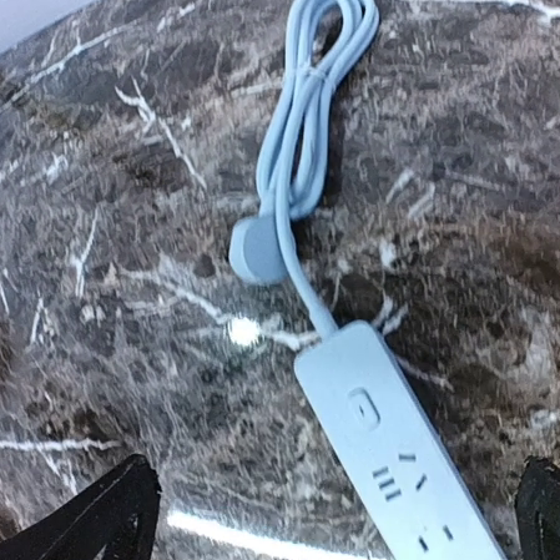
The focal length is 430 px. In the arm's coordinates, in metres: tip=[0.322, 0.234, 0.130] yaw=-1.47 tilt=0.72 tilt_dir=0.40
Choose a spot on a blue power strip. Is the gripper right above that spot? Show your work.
Blue power strip: pixel (399, 470)
Where the gripper would land: (392, 433)
Gap right in the image ≈ 0.003 m
Gap up in the image ≈ -0.017 m
Image right, in the arm's axes = (cos(yaw), sin(yaw)) = (cos(-1.47), sin(-1.47)) = (0.101, -0.995)
Image up, in the arm's axes = (-sin(yaw), cos(yaw)) = (0.995, 0.101)
Move = gap right * image right + gap up * image up = 0.003 * (0.101, -0.995) + (-0.017) * (0.995, 0.101) = (-0.017, -0.005) m
Target = tip + move = (0.322, 0.234) + (-0.017, -0.005) = (0.305, 0.229) m
Distance to move = sqrt((-0.017)^2 + (-0.005)^2) = 0.018 m
Lined up (within 0.02 m)? 0.018 < 0.02, so yes
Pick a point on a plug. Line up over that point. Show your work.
Plug: pixel (252, 248)
Where the gripper would land: (392, 433)
Gap right in the image ≈ -0.069 m
Gap up in the image ≈ 0.090 m
Image right, in the arm's axes = (cos(yaw), sin(yaw)) = (cos(-1.47), sin(-1.47)) = (0.101, -0.995)
Image up, in the arm's axes = (-sin(yaw), cos(yaw)) = (0.995, 0.101)
Move = gap right * image right + gap up * image up = -0.069 * (0.101, -0.995) + 0.090 * (0.995, 0.101) = (0.083, 0.078) m
Target = tip + move = (0.322, 0.234) + (0.083, 0.078) = (0.405, 0.312) m
Distance to move = sqrt(0.083^2 + 0.078^2) = 0.114 m
Lined up already (within 0.02 m)? 0.114 >= 0.02, so no
